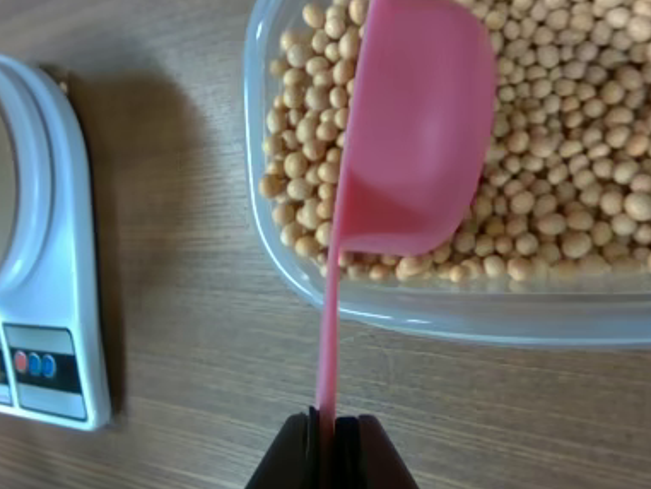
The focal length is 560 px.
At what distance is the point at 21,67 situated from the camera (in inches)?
12.24

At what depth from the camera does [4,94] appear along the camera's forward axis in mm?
293

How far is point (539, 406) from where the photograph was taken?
0.20m

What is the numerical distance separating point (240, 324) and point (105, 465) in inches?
5.57

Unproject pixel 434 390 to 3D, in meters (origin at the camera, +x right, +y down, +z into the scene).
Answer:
(0.044, 0.059, 0.223)

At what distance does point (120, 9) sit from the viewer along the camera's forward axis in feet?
0.99

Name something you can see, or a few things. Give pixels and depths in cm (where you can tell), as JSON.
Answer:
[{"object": "pink scoop", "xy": [412, 120]}, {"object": "tub", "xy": [561, 322], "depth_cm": 13.4}]

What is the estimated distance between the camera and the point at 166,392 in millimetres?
300

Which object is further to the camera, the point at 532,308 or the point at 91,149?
the point at 91,149

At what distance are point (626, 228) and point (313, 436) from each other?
11.3 cm

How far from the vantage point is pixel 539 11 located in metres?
0.16

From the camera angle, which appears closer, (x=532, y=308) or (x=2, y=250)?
(x=532, y=308)

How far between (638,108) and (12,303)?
33.2 cm

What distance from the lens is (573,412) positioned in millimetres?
196

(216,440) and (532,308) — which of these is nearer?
(532,308)

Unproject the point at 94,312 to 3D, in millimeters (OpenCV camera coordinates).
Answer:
(-128, 37, 309)

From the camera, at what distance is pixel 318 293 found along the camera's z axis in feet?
0.54

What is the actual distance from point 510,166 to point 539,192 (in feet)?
0.04
